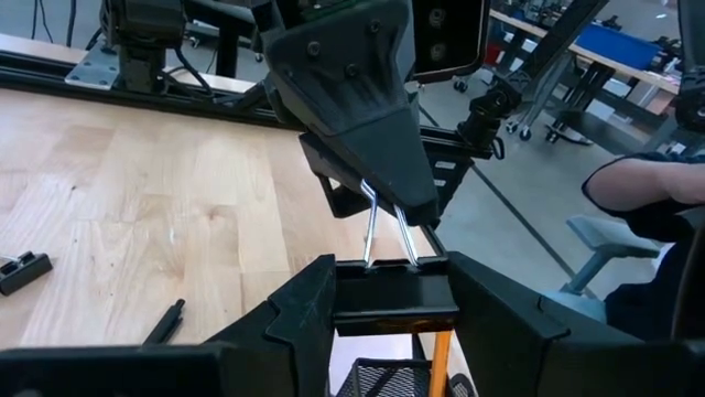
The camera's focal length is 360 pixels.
If this photo were flipped top-to-bottom, on which side of centre would the black pen at (160, 335) be: right or left?
A) right B) left
Answer:
B) left
If I put my fingers on the right side of the black binder clip at (25, 266), from the camera's view, are they between the black binder clip at (25, 266) and the black pen at (160, 335)?
A) no B) yes
Answer:
B) yes
After a quarter turn clockwise of the image, which of the black pen at (160, 335) or the black binder clip at (25, 266) lies closer to the left edge?
A) the black pen B) the black binder clip
Answer:
A) the black pen
